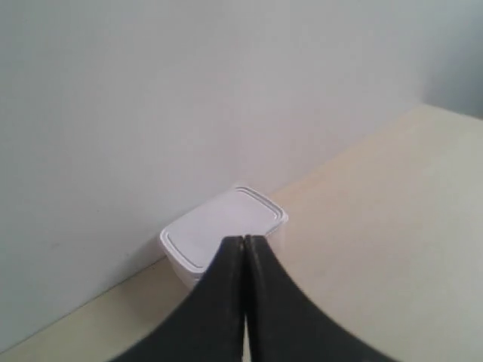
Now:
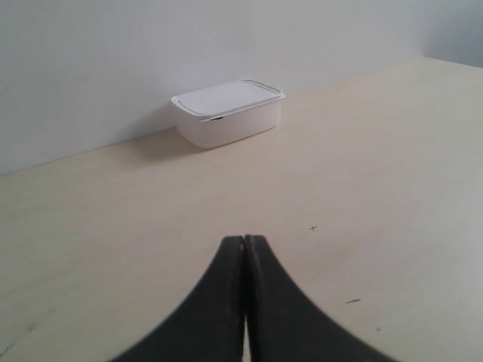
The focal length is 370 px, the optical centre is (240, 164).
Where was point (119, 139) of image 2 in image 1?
[104, 287]
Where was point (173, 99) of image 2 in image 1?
[162, 234]
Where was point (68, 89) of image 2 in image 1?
[36, 261]
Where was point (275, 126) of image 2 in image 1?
[279, 247]
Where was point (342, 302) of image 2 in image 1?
out of view
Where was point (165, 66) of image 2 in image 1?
[148, 202]
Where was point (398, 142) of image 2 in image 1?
[424, 271]
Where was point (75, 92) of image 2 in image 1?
[45, 262]
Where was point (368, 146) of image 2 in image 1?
[392, 282]
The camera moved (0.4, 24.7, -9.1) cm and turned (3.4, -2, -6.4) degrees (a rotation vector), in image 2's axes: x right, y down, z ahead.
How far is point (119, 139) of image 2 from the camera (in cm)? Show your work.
In image 1: (104, 287)
Lens distortion: small
With the camera's turn undone = (104, 287) rotated by (-3.4, 2, 6.4) degrees = (102, 295)
Shift in y = 295 - 139 = 156 px
Pixels from centre = 295 - 164 = 131 px
Depth = (focal length * move down - pixels from centre * move ahead) / shift = (370 * 24.7 - 131 * (-9.1)) / 156 = (9139 - (-1192.1)) / 156 = 10331.1 / 156 = 66.2 cm
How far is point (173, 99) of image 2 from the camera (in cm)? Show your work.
In image 1: (162, 234)
Lens distortion: small
With the camera's turn undone = (162, 234) rotated by (-3.4, 2, 6.4) degrees = (166, 248)
Shift in y = 248 - 99 = 149 px
Pixels from centre = 248 - 164 = 84 px
Depth = (focal length * move down - pixels from centre * move ahead) / shift = (370 * 24.7 - 84 * (-9.1)) / 149 = (9139 - (-764.4)) / 149 = 9903.4 / 149 = 66.5 cm
